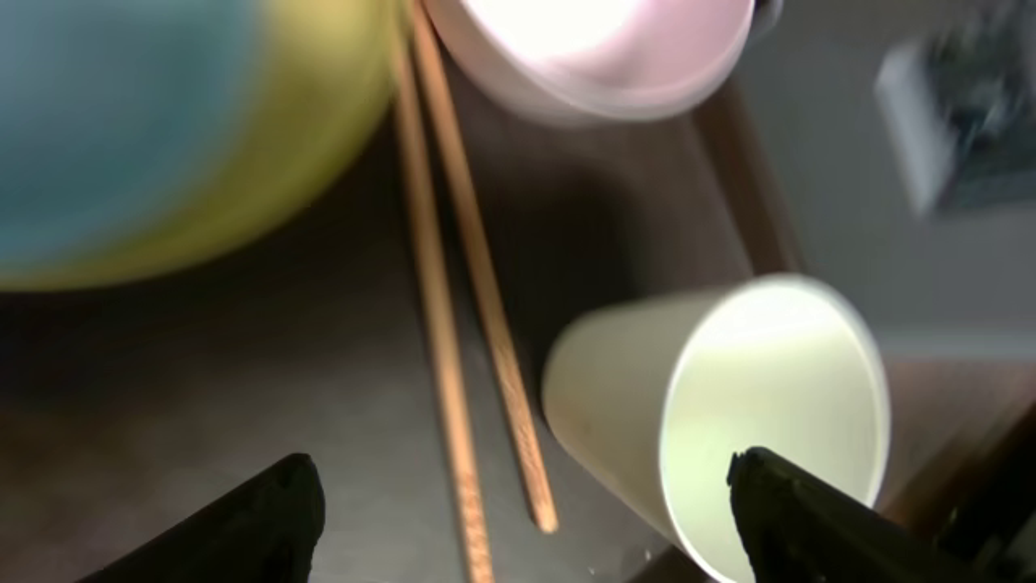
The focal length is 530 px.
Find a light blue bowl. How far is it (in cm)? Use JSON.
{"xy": [127, 72], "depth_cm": 14.4}
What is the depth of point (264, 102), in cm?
15.7
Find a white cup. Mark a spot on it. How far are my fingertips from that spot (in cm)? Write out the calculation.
Where the fingertips would meet: pixel (516, 479), depth ≈ 9.5 cm
White cup: pixel (580, 62), depth ≈ 19.6 cm
Ahead = object depth - fingertip depth = 19.6 - 9.5 = 10.1 cm
Right of the fingertips ≈ 2.3 cm
Down from the fingertips ≈ -12.0 cm
Total distance = √(ahead² + right² + down²) = √(10.1² + 2.3² + (-12.0)²) = 15.9 cm
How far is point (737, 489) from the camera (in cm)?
9.4
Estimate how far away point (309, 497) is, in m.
0.092
